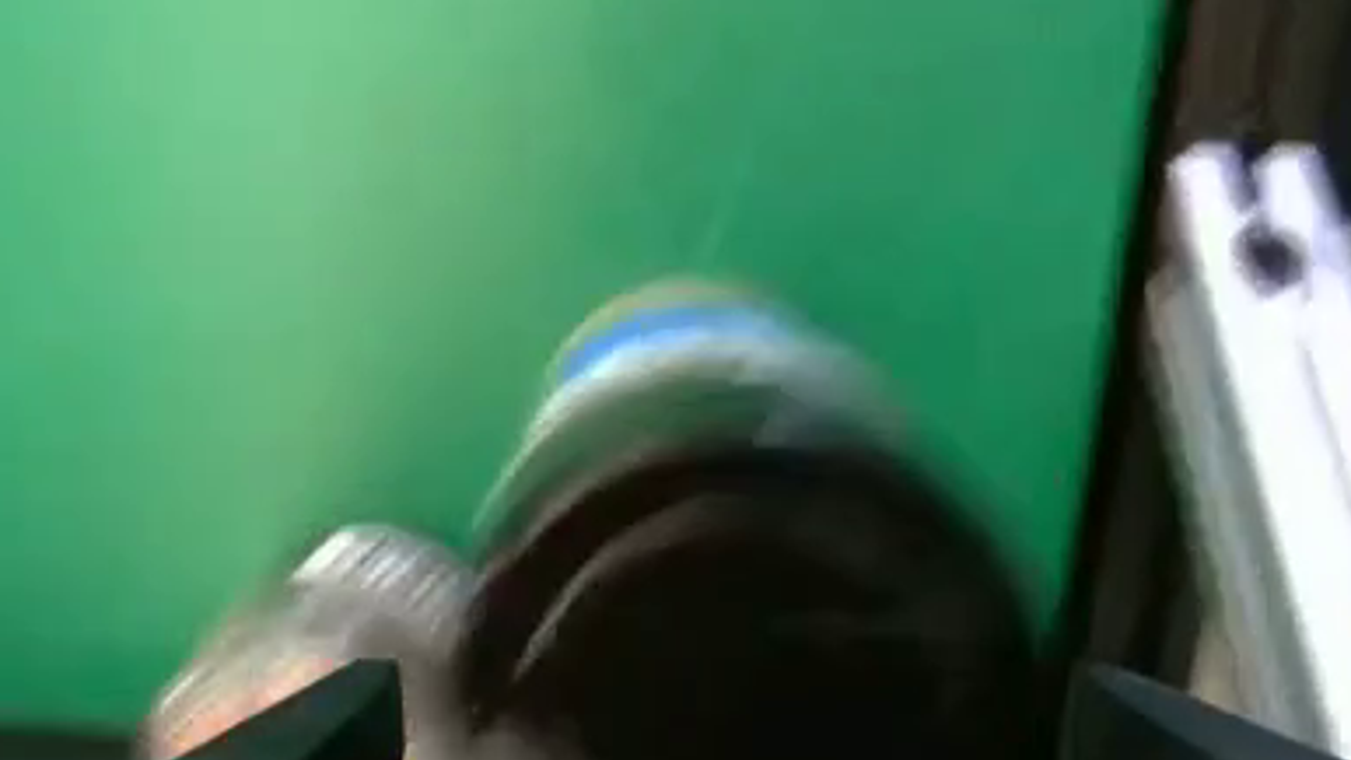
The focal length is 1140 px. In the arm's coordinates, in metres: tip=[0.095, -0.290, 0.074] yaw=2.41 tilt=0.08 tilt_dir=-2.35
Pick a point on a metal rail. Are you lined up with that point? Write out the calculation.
Metal rail: pixel (1303, 474)
Spot straight below the gripper: (656, 503)
Offset right in the image ≈ 0.079 m
Offset up in the image ≈ 0.014 m
Image right, in the arm's axes = (cos(yaw), sin(yaw)) = (cos(2.41), sin(2.41)) = (-0.744, 0.668)
Image up, in the arm's axes = (-sin(yaw), cos(yaw)) = (-0.668, -0.744)
Move = offset right * image right + offset up * image up = 0.079 * (-0.744, 0.668) + 0.014 * (-0.668, -0.744) = (-0.068, 0.042) m
New position = tip + move = (0.095, -0.290) + (-0.068, 0.042) = (0.027, -0.248) m
Distance to move = sqrt((-0.068)^2 + 0.042^2) = 0.080 m
Lined up (within 0.02 m)? 0.080 >= 0.02, so no
